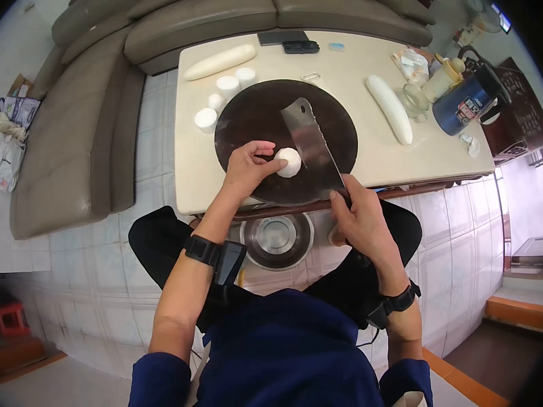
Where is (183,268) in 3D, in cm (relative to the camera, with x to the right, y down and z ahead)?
(-13.0, 9.7, 28.1)

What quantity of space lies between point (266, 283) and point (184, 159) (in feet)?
2.01

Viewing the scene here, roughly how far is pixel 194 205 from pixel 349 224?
332 mm

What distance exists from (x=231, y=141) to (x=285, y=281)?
65.3 cm

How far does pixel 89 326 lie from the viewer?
0.84m

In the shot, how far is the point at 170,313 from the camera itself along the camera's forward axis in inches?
10.00

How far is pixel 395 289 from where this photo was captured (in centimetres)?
24.9

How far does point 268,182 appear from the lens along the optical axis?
41.4 cm

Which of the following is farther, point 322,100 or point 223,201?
point 322,100

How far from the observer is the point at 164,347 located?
19.9cm

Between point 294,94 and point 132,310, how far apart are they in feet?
4.14

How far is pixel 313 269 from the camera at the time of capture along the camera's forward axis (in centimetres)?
89.2

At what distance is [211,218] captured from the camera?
1.029 ft

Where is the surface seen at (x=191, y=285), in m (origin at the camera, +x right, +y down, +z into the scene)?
(-0.118, 0.123, 0.280)

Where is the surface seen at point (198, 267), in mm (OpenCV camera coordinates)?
(-109, 96, 291)

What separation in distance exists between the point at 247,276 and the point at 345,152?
0.64 metres

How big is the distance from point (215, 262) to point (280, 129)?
0.993 feet

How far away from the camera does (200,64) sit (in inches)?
18.87

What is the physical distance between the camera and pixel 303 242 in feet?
2.85
